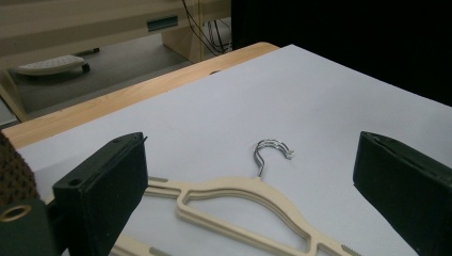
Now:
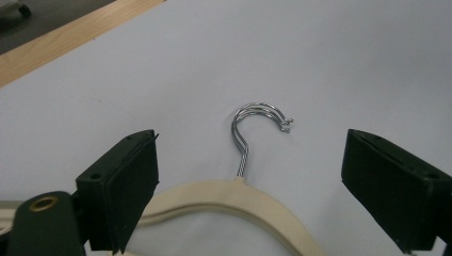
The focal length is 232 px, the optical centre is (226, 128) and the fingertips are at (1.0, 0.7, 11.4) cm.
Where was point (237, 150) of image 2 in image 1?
[257, 165]
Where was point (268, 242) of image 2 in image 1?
[273, 216]
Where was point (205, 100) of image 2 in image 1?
[237, 135]
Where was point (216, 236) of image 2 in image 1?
[241, 209]
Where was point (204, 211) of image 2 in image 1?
[233, 195]
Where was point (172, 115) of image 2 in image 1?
[215, 141]
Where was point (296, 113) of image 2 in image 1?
[298, 149]
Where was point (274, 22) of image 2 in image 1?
[287, 92]
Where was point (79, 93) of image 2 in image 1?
[157, 122]
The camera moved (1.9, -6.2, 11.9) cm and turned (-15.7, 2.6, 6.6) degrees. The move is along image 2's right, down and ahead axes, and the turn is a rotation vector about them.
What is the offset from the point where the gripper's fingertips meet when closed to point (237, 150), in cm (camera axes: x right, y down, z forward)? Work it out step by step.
Same point in image 1: (257, 165)
Lens distortion: small
Corrected for the turn = (257, 165) rotated by (15.7, -2.6, -6.6) degrees = (247, 98)
Parallax in y = 98 − 150 = -52 px
Pixels from centre = 98 − 128 = -30 px
Depth = (focal length × move down − pixels from centre × move ahead) ÷ parallax = (232 × (-6.2) − (-30) × 11.9) ÷ (-52) = (-1438.4 − (-357)) ÷ (-52) = -1081.4 ÷ (-52) = 20.8 cm
Right of the camera = (x − centre x) × depth ÷ focal length = (237 − 226) × 20.8 ÷ 232 = 1.0 cm
Down from the camera = (y − centre y) × depth ÷ focal length = (150 − 128) × 20.8 ÷ 232 = 2.0 cm
Offset = (right, down, depth) − fingertips = (1.0, 2.0, 20.8) − (1.0, 0.7, 11.4) = (0.0, 1.3, 9.4) cm
Between the fingers? no
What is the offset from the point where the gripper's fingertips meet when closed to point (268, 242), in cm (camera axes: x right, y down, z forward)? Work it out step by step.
Same point in image 1: (273, 216)
Lens distortion: small
Corrected for the turn = (273, 216) rotated by (15.7, -2.6, -6.6) degrees = (265, 143)
Parallax in y = 143 − 242 = -99 px
Pixels from centre = 143 − 128 = 15 px
Depth = (focal length × move down − pixels from centre × move ahead) ÷ parallax = (232 × (-6.2) − 15 × 11.9) ÷ (-99) = (-1438.4 − 178.5) ÷ (-99) = -1616.9 ÷ (-99) = 16.3 cm
Right of the camera = (x − centre x) × depth ÷ focal length = (268 − 226) × 16.3 ÷ 232 = 3.0 cm
Down from the camera = (y − centre y) × depth ÷ focal length = (242 − 128) × 16.3 ÷ 232 = 8.0 cm
Offset = (right, down, depth) − fingertips = (3.0, 8.0, 16.3) − (1.0, 0.7, 11.4) = (2.0, 7.3, 4.9) cm
Between the fingers? no
